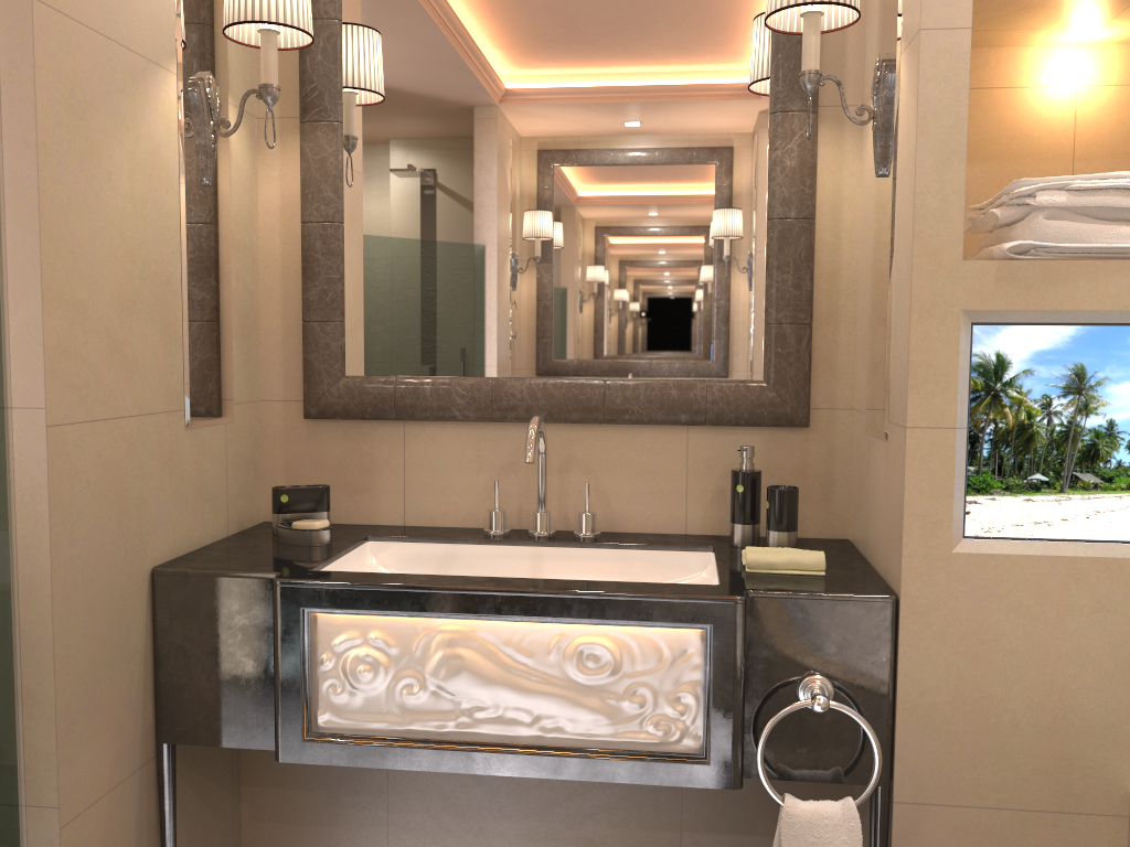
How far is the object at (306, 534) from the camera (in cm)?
204.3
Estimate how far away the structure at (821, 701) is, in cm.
163.1
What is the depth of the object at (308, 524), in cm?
203.2
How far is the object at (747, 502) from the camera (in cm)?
203.4
